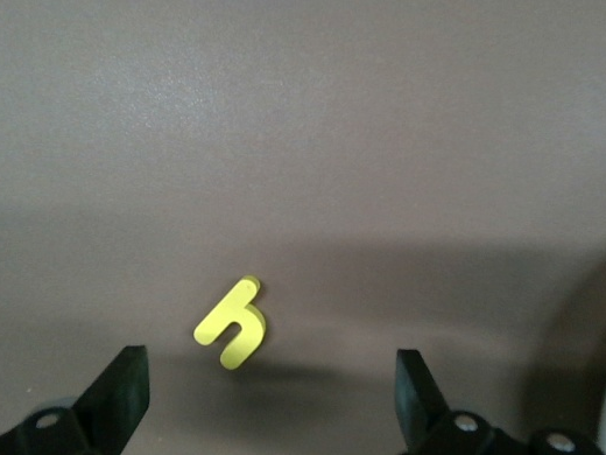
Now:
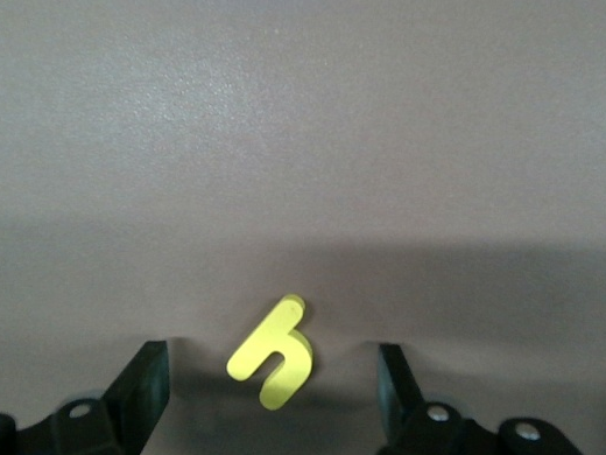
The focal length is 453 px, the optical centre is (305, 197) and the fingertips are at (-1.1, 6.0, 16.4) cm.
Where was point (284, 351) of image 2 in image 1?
[241, 321]
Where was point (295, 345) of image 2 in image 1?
[250, 317]
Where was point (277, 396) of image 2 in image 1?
[235, 358]
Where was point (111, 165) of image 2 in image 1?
[100, 164]
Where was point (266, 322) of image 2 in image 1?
[226, 298]
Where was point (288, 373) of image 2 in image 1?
[244, 340]
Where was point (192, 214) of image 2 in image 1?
[168, 207]
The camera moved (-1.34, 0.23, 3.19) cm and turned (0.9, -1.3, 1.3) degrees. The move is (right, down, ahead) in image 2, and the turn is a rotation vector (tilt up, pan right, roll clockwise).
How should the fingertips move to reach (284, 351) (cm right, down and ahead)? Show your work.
In image 1: (241, 321)
Lens distortion: small
Without the rotation = (241, 321) rotated by (-0.9, 1.3, -1.3) degrees = (254, 330)
Parallax in x = 254 - 284 = -30 px
Pixels from centre = 254 - 305 = -51 px
Depth = (focal length * move right - pixels from centre * move ahead) / parallax = (453 * (-1.34) - (-51) * 3.19) / (-30) = (-607.02 - (-162.69)) / (-30) = -444.33 / (-30) = 14.8 cm
Right of the camera = (x - centre x) * depth / focal length = (284 - 305) * 14.8 / 453 = -0.7 cm
Down from the camera = (y - centre y) * depth / focal length = (351 - 197) * 14.8 / 453 = 5.0 cm
From the fingertips = (right, down, depth) - fingertips = (-0.7, 5.0, 14.8) - (-1.1, 6.0, 16.4) = (0.4, -1.0, -1.6) cm
Would the fingertips close on that exact spot? maybe
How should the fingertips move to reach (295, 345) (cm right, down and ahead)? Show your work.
In image 1: (250, 317)
Lens distortion: small
Without the rotation = (250, 317) rotated by (-0.9, 1.3, -1.3) degrees = (263, 325)
Parallax in x = 263 - 295 = -32 px
Pixels from centre = 263 - 305 = -42 px
Depth = (focal length * move right - pixels from centre * move ahead) / parallax = (453 * (-1.34) - (-42) * 3.19) / (-32) = (-607.02 - (-133.98)) / (-32) = -473.04 / (-32) = 14.8 cm
Right of the camera = (x - centre x) * depth / focal length = (295 - 305) * 14.8 / 453 = -0.3 cm
Down from the camera = (y - centre y) * depth / focal length = (345 - 197) * 14.8 / 453 = 4.8 cm
From the fingertips = (right, down, depth) - fingertips = (-0.3, 4.8, 14.8) - (-1.1, 6.0, 16.4) = (0.8, -1.2, -1.6) cm
Would the fingertips close on that exact spot? maybe
